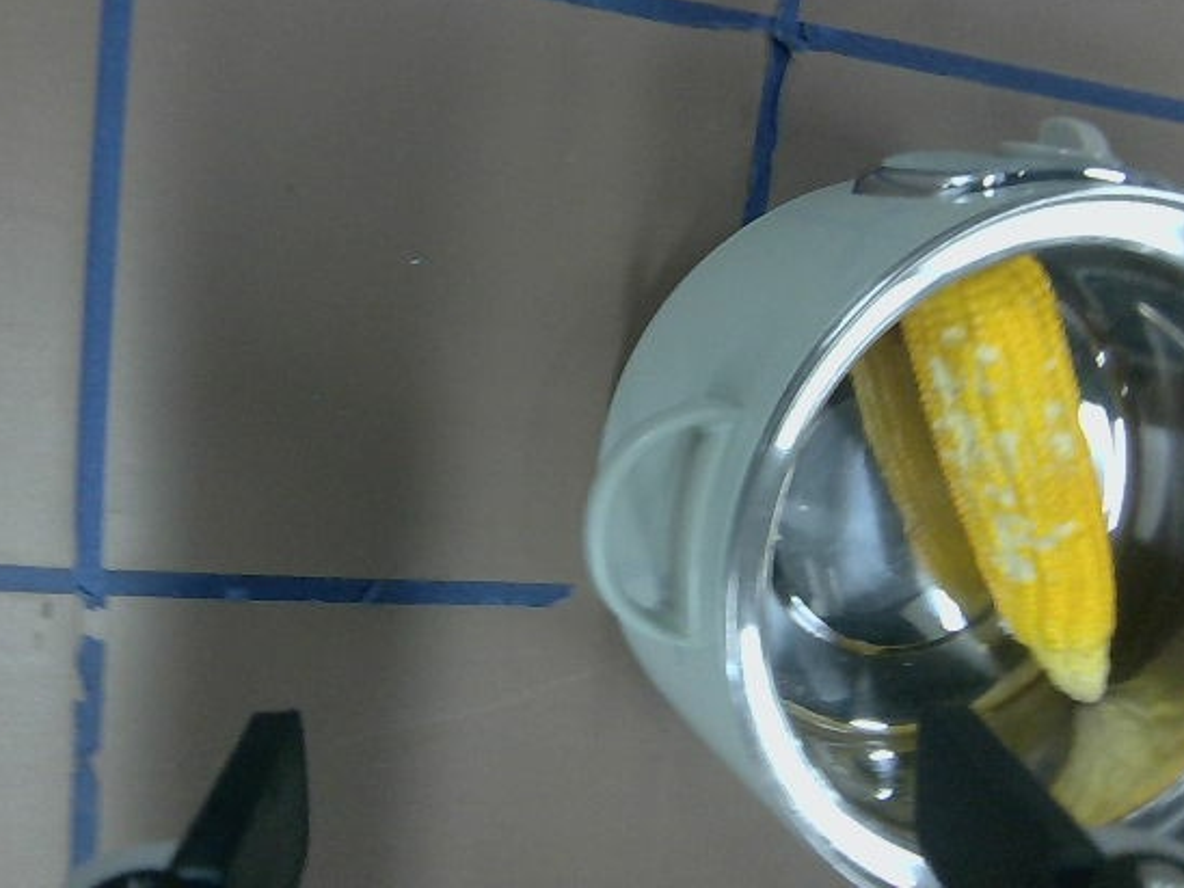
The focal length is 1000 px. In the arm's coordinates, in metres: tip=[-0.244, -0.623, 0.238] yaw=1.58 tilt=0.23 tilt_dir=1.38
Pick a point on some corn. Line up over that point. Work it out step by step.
Corn: pixel (986, 342)
Where the gripper would land: (420, 430)
Error right in the image ≈ 0.182 m
Error up in the image ≈ 0.039 m
Image right, in the arm's axes = (cos(yaw), sin(yaw)) = (cos(1.58), sin(1.58)) = (-0.009, 1.000)
Image up, in the arm's axes = (-sin(yaw), cos(yaw)) = (-1.000, -0.009)
Move = error right · image right + error up · image up = 0.182 · (-0.009, 1.000) + 0.039 · (-1.000, -0.009) = (-0.041, 0.182) m
Goal = tip + move = (-0.244, -0.623) + (-0.041, 0.182) = (-0.285, -0.441) m
Length of the move = √((-0.041)² + 0.182²) = 0.187 m
Lined up already (within 0.02 m)? 0.187 ≥ 0.02, so no
